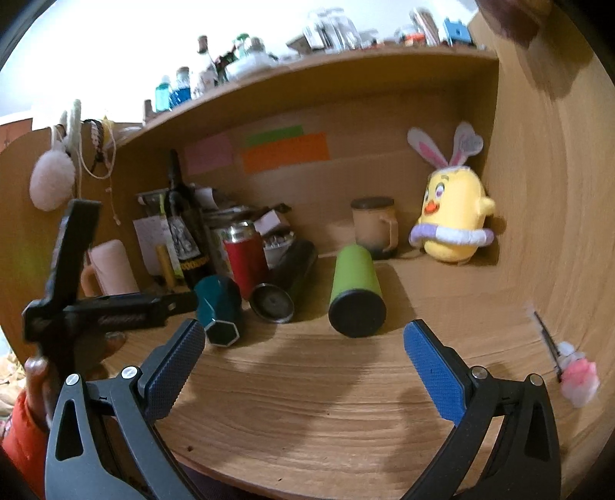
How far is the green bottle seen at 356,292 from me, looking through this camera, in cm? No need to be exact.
About 25 centimetres from the camera.

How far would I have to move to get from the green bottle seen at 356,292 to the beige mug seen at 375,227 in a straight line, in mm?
About 221 millimetres.

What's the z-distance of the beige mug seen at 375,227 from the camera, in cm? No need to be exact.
I'd estimate 43 centimetres.

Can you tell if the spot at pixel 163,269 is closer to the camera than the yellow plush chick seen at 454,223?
No.

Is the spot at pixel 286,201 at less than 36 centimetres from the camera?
No.

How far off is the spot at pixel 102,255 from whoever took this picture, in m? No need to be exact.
The camera is 0.33 metres from the spot at pixel 102,255.

